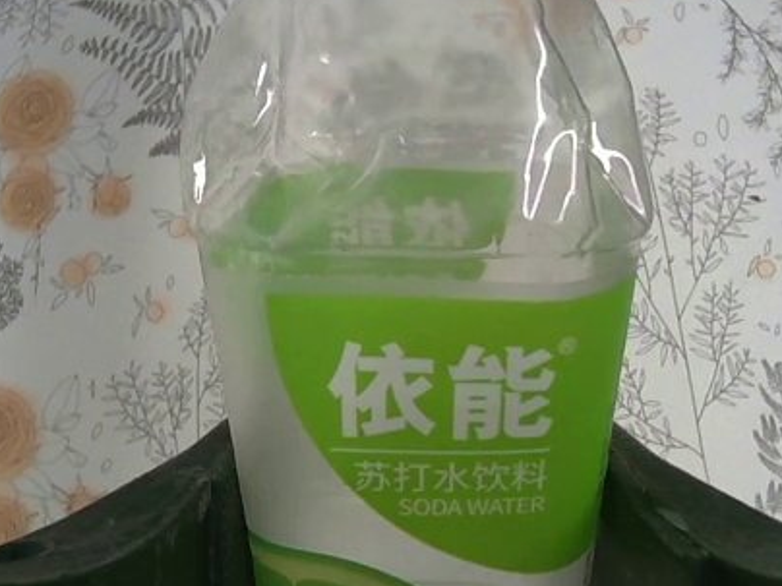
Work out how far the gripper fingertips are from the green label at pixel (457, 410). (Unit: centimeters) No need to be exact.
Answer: 6 cm
